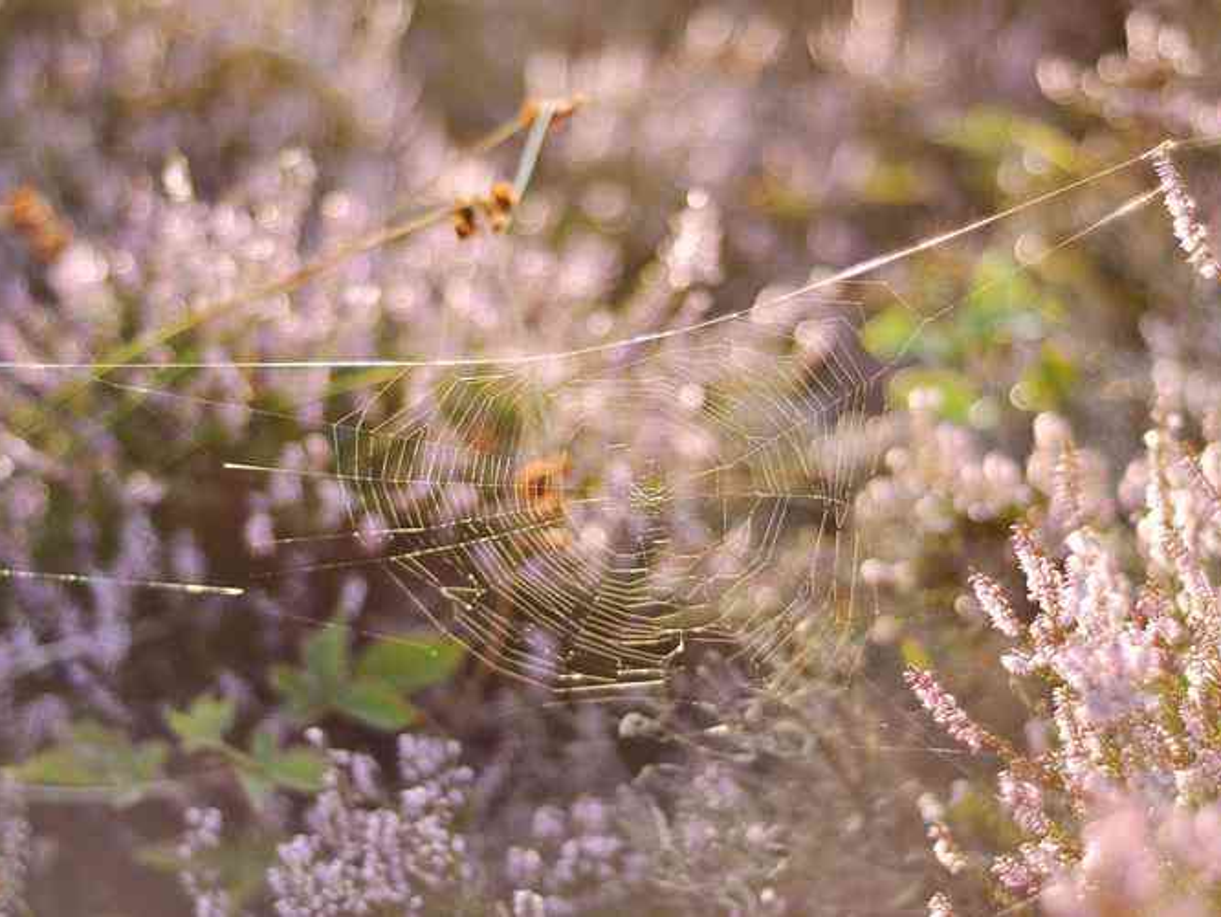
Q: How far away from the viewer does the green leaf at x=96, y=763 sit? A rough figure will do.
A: about 79 centimeters
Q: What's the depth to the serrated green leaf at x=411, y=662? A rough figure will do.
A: about 79 centimeters
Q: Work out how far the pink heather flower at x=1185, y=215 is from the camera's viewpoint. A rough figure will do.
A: about 63 centimeters
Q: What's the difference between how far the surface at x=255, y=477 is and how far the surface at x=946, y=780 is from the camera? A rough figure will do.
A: about 16 centimeters
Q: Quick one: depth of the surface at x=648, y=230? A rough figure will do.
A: about 107 centimeters
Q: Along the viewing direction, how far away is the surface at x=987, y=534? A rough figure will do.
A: about 82 centimeters
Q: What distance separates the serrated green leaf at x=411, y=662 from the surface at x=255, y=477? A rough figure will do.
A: about 13 centimeters
